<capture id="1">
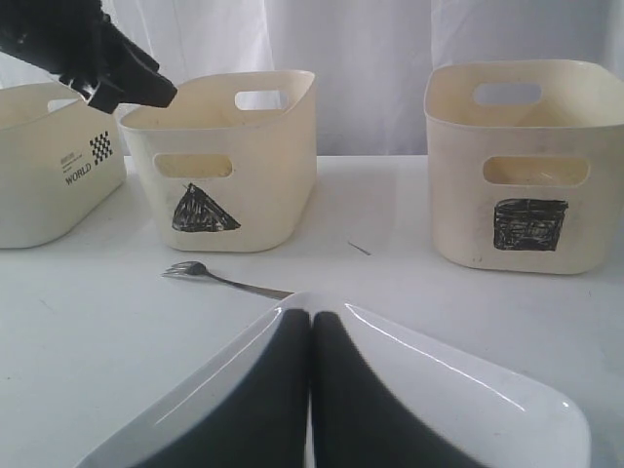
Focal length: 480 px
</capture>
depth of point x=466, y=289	45.3 cm
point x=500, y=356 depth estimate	37.5 cm
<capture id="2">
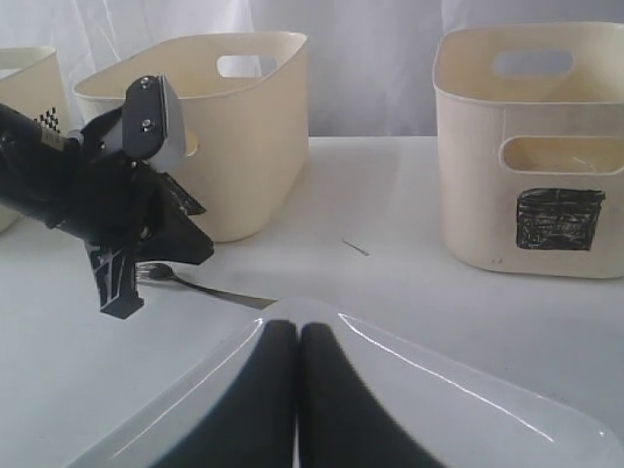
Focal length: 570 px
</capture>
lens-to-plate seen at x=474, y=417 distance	35.3 cm
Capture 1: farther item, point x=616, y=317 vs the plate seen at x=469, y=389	point x=616, y=317
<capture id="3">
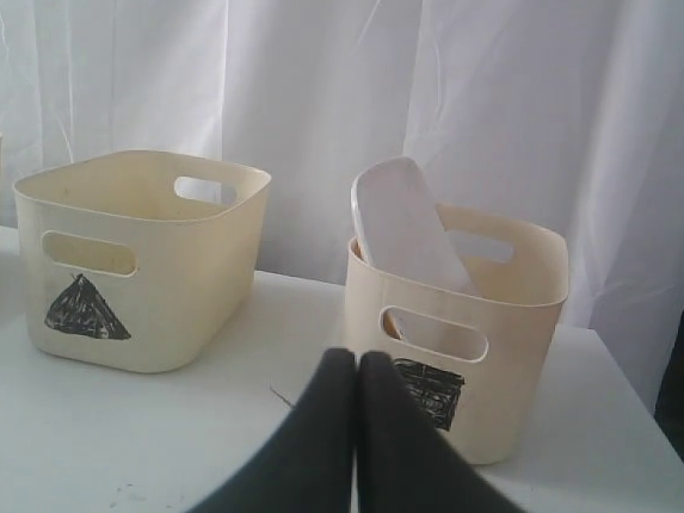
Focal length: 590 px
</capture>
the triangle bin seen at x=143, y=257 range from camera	47.3 cm
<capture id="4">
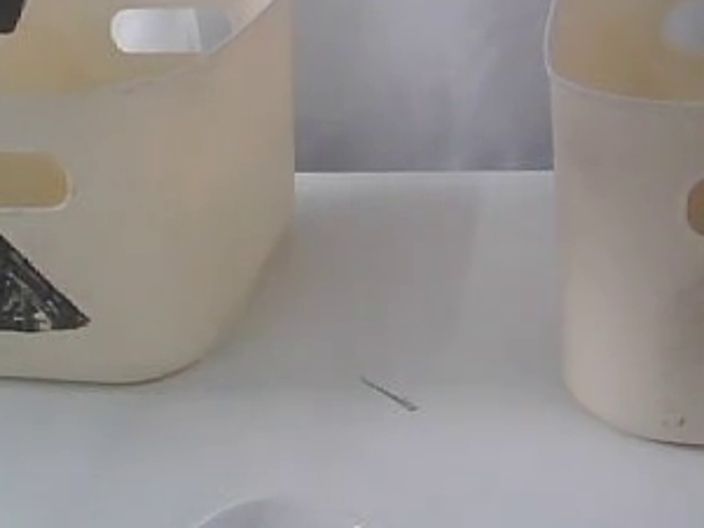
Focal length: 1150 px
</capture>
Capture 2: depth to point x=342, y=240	54.1 cm
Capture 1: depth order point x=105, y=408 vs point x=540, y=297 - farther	point x=540, y=297
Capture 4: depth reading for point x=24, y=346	52.6 cm
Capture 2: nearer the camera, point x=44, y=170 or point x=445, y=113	point x=44, y=170
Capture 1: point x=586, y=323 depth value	40.0 cm
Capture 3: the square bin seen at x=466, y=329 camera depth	44.3 cm
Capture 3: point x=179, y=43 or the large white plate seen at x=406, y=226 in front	the large white plate seen at x=406, y=226
